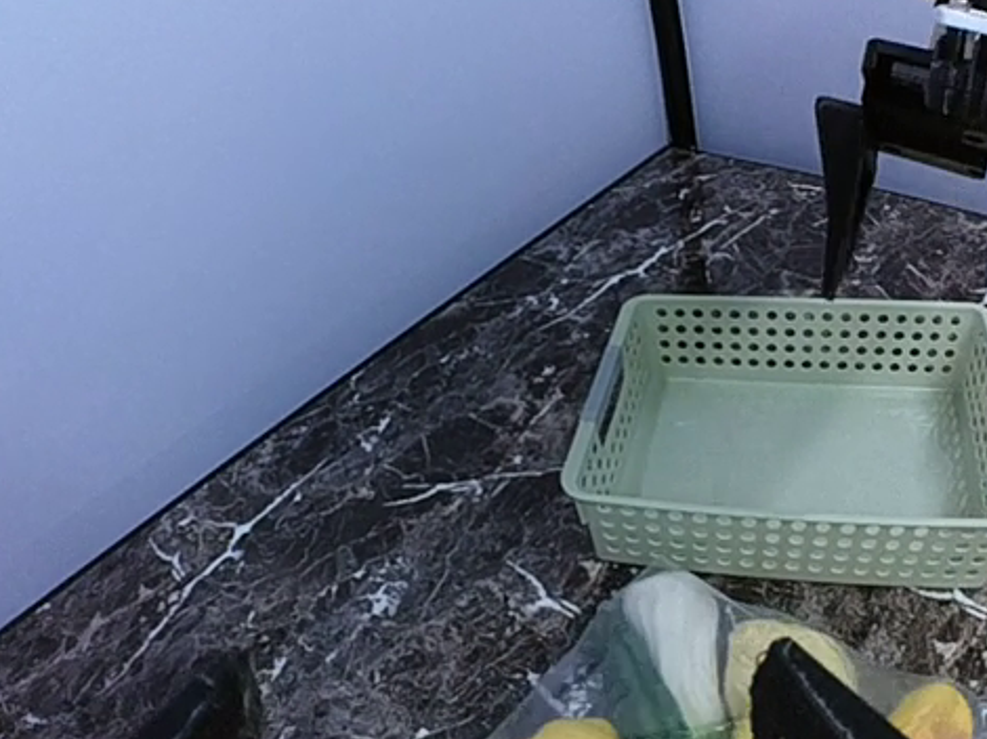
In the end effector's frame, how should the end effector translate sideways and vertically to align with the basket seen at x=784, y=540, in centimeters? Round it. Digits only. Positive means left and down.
-17, 20
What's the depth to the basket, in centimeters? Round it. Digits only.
39
